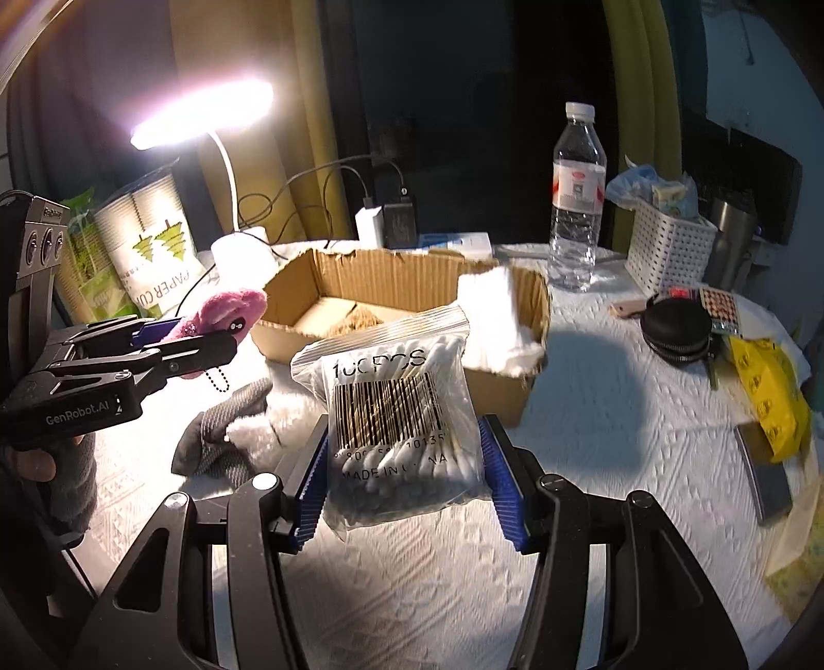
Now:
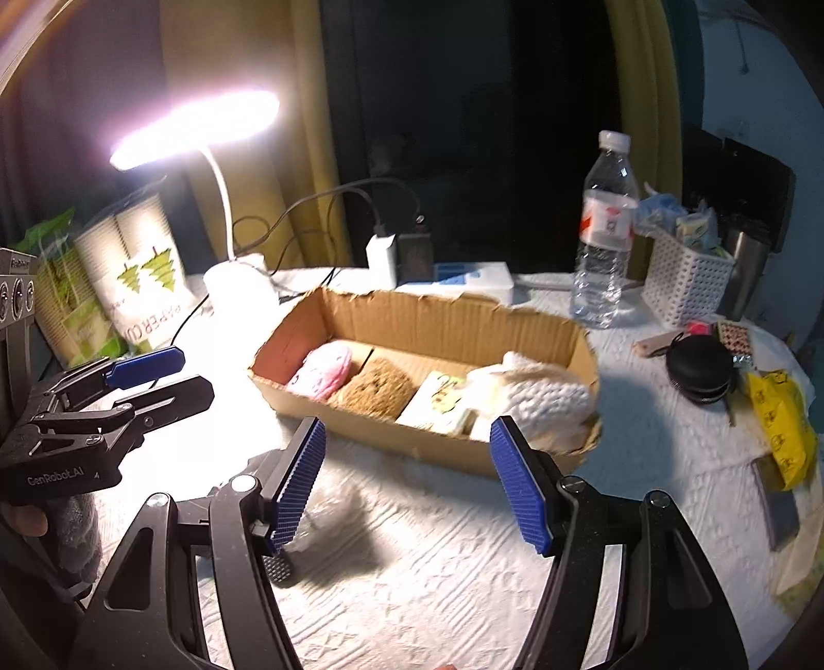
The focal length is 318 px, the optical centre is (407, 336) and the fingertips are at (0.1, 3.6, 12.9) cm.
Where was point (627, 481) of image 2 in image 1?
[590, 426]
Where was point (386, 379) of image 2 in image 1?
[362, 322]
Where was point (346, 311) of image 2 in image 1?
[333, 270]
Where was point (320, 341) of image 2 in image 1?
[311, 300]
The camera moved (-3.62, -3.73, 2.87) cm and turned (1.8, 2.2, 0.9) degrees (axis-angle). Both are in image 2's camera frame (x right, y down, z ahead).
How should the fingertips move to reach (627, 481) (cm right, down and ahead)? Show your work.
Match in image 1: (590, 426)
Lens distortion: too large to triangulate
Estimated depth ≈ 18.6 cm
Right of the camera ≈ 17.3 cm
Down from the camera ≈ 11.4 cm
From the fingertips = (right, down, depth) − fingertips = (17.3, 11.4, 18.6) − (0.1, 3.6, 12.9) = (17.2, 7.8, 5.7) cm
Between the fingers? no
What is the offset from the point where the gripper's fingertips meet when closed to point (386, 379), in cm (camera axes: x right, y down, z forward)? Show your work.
Match in image 1: (362, 322)
Lens distortion: small
Without the rotation = (362, 322) rotated by (-1.8, -2.2, -0.9) degrees = (349, 333)
Shift in y = 333 − 379 = -46 px
Pixels from centre = 333 − 336 = -3 px
Depth = (focal length × move down − pixels from centre × move ahead) / shift = (318 × (-3.73) − (-3) × 2.87) / (-46) = (-1186.14 − (-8.61)) / (-46) = -1177.53 / (-46) = 25.6 cm
Right of the camera = (x − centre x) × depth / focal length = (386 − 407) × 25.6 / 318 = -1.7 cm
Down from the camera = (y − centre y) × depth / focal length = (379 − 336) × 25.6 / 318 = 3.5 cm
From the fingertips = (right, down, depth) − fingertips = (-1.7, 3.5, 25.6) − (0.1, 3.6, 12.9) = (-1.8, -0.1, 12.7) cm
Between the fingers? no
